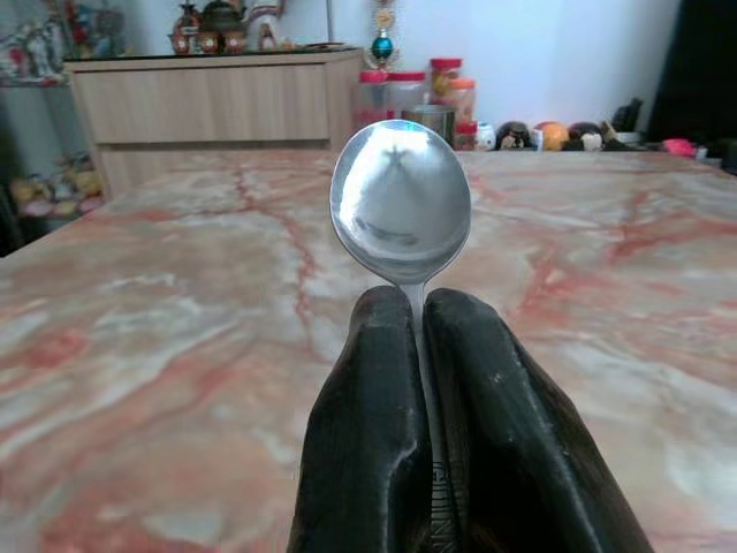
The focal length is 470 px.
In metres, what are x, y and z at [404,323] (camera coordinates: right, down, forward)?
(0.006, 0.009, 0.082)

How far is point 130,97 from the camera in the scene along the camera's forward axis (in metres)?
0.931

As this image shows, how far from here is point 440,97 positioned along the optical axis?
4.209ft

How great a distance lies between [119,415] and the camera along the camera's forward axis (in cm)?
25.0

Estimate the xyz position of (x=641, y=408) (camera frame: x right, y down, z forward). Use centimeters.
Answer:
(14.3, 7.1, 24.6)

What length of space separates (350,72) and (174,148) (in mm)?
439

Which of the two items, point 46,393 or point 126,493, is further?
point 46,393

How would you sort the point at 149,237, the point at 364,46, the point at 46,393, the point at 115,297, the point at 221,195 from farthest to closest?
the point at 364,46, the point at 221,195, the point at 149,237, the point at 115,297, the point at 46,393

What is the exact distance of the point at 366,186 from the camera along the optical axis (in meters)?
0.126

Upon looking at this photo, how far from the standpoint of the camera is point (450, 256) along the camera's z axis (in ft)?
0.401

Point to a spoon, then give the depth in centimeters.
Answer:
[400,202], 12.5 centimeters

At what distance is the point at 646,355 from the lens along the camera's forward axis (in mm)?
286

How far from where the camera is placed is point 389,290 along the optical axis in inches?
4.01

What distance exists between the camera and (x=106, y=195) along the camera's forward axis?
102.6cm

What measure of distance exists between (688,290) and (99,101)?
1066 millimetres

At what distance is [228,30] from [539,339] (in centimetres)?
91.3

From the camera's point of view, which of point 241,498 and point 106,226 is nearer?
point 241,498

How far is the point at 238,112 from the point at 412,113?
437 mm
